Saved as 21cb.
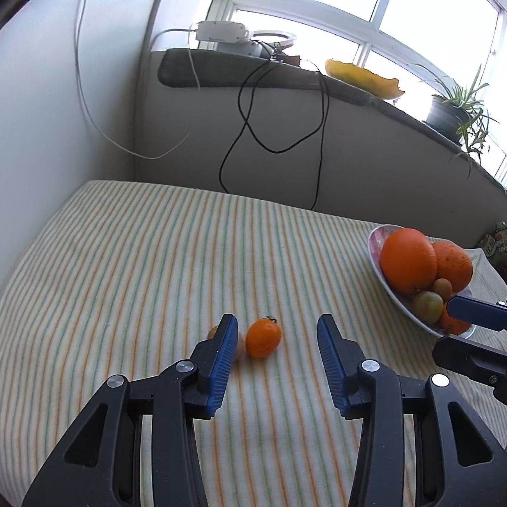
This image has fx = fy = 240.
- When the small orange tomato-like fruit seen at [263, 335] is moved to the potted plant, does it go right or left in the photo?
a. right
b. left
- a.
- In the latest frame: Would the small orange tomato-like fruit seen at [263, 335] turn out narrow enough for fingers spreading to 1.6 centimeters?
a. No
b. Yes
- a.
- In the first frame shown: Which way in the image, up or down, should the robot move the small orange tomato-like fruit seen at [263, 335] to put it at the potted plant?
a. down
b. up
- b.
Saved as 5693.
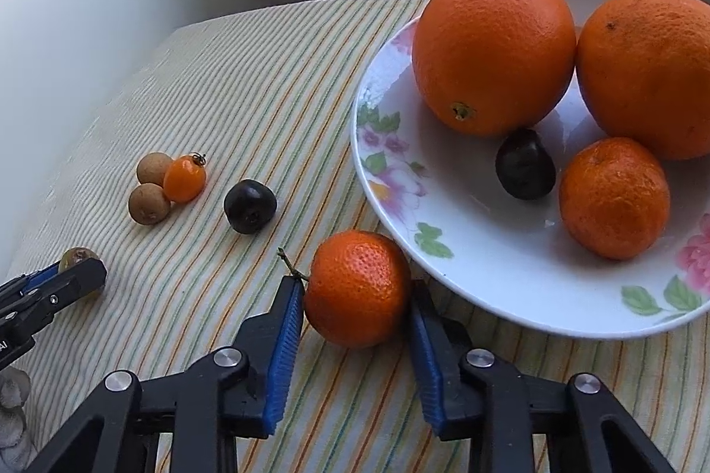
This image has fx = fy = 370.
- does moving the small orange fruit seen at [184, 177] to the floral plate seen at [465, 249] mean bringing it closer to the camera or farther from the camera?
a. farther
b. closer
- b.
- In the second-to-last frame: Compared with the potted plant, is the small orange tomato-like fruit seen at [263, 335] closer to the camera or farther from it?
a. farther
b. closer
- b.
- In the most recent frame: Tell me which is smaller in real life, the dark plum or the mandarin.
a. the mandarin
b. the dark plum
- b.
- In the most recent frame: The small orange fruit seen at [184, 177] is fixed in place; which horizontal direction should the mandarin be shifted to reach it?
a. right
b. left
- b.
